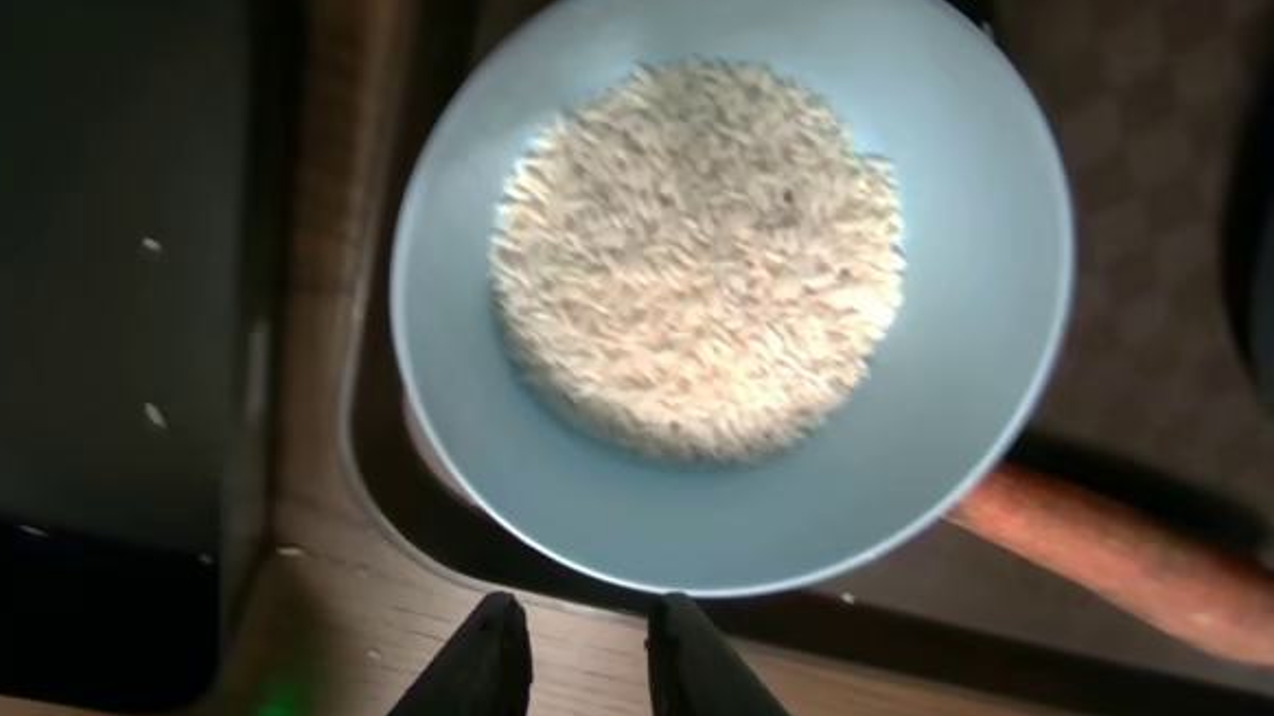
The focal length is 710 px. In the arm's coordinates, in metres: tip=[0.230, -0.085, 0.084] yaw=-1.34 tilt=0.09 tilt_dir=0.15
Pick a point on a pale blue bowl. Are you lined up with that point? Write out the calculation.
Pale blue bowl: at (760, 528)
Where the gripper would land: (574, 402)
Gap right in the image ≈ 0.042 m
Gap up in the image ≈ -0.023 m
Image right, in the arm's axes = (cos(yaw), sin(yaw)) = (cos(-1.34), sin(-1.34)) = (0.229, -0.973)
Image up, in the arm's axes = (-sin(yaw), cos(yaw)) = (0.973, 0.229)
Move = gap right × image right + gap up × image up = 0.042 × (0.229, -0.973) + (-0.023) × (0.973, 0.229) = (-0.013, -0.046) m
Goal = tip + move = (0.230, -0.085) + (-0.013, -0.046) = (0.217, -0.131) m
Length of the move = √((-0.013)² + (-0.046)²) = 0.048 m
Lined up (within 0.02 m)? 0.048 ≥ 0.02, so no
